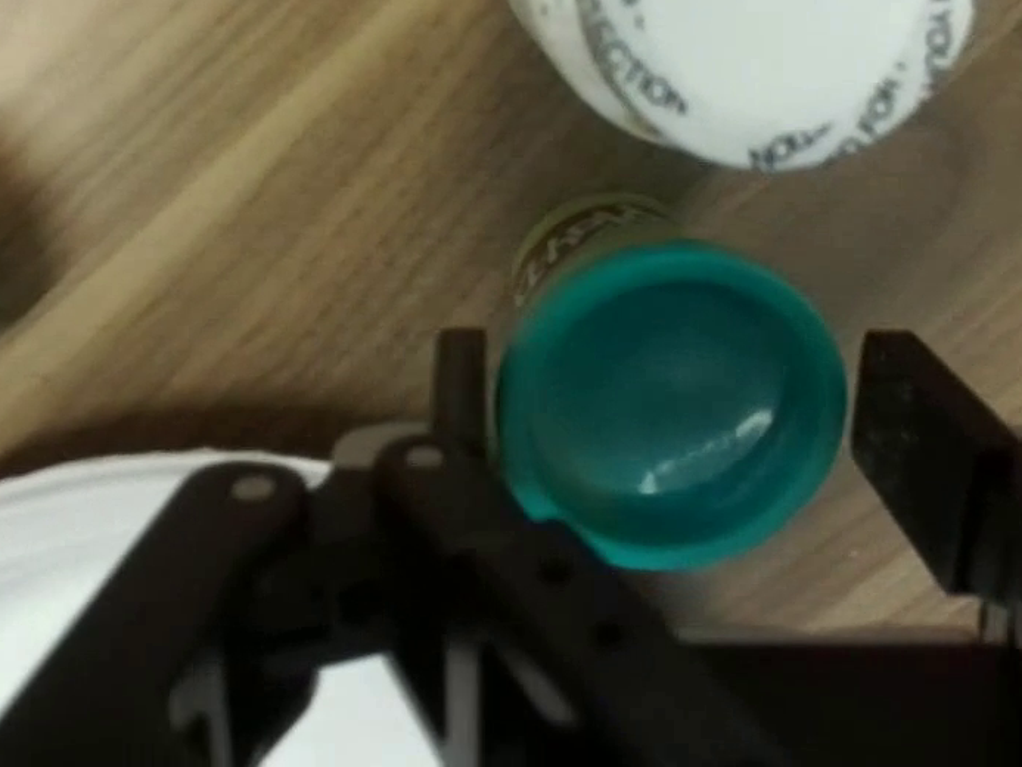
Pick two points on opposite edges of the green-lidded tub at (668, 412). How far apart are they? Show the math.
Actual size ≈ 5.1 cm
Edges: (522, 311), (813, 494)
Apparent size = sqrt((813 - 522)^2 + (494 - 311)^2) = 344 px
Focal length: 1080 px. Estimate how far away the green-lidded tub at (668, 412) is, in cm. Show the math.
Depth = focal length * actual size / apparent size = 1080 * 5.1 / 344 = 16.0 cm
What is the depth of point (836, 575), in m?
0.232
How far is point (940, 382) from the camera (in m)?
0.143
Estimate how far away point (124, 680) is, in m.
0.088
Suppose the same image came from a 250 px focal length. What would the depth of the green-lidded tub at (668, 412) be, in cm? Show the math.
Depth = focal length * actual size / apparent size = 250 * 5.1 / 344 = 3.7 cm
